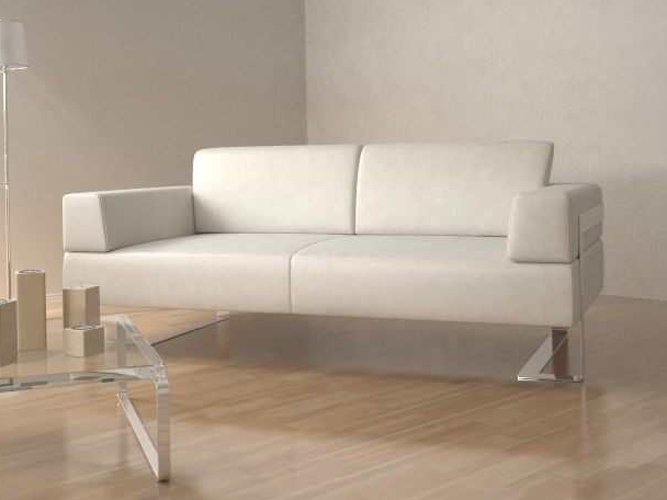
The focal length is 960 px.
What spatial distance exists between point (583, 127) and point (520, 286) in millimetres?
2102

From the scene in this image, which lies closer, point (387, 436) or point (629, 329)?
point (387, 436)

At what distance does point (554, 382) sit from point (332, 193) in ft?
3.82

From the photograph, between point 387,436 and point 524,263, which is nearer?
point 387,436

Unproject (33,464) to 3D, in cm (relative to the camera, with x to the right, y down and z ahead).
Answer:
(-69, 49, 226)

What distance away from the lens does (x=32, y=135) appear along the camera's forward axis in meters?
4.84

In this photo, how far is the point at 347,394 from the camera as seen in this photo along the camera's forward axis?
285cm

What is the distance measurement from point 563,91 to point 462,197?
1.55 metres

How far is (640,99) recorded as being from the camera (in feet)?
14.6

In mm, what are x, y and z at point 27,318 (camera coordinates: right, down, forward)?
(-719, 159, 2280)

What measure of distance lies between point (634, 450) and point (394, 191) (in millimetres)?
1549

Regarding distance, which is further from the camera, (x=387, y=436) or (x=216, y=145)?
(x=216, y=145)

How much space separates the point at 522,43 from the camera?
4.90 meters

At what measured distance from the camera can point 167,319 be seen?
420 cm

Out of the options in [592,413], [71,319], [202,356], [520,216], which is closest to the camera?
[71,319]

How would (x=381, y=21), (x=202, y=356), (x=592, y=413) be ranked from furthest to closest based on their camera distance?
(x=381, y=21), (x=202, y=356), (x=592, y=413)

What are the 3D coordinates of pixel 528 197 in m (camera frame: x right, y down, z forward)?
(0.57, -0.15, 2.80)

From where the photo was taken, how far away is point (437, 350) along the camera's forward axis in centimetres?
345

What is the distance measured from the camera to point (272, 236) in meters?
3.57

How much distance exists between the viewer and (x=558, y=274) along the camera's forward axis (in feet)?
9.18

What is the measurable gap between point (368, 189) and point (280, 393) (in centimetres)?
104

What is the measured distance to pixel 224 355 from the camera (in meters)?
3.42

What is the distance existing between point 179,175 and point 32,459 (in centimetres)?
332
